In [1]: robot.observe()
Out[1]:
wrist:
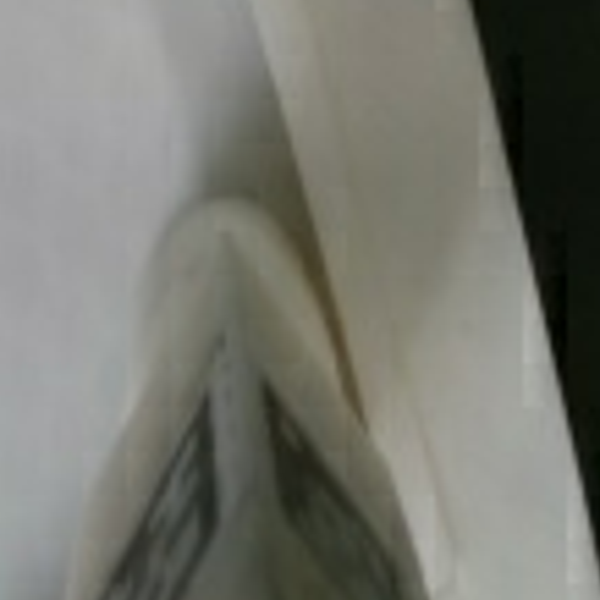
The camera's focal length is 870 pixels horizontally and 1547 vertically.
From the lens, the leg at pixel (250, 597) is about 64 mm away.
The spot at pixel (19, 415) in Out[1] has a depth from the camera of 147 mm.
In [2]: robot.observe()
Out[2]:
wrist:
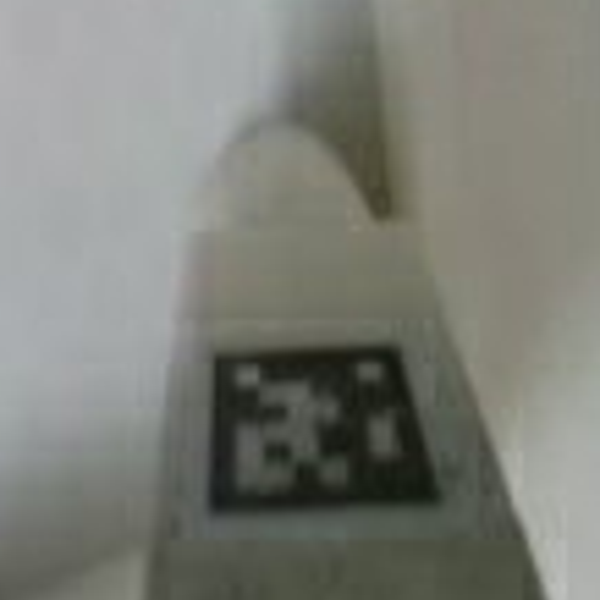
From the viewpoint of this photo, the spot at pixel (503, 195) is 119 mm away.
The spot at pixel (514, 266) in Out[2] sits 121 mm from the camera.
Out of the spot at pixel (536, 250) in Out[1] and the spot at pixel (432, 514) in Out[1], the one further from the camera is the spot at pixel (536, 250) in Out[1].
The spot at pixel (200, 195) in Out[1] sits 145 mm from the camera.
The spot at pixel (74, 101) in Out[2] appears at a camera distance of 134 mm.
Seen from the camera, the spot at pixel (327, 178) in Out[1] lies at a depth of 122 mm.
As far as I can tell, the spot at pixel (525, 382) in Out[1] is 130 mm from the camera.
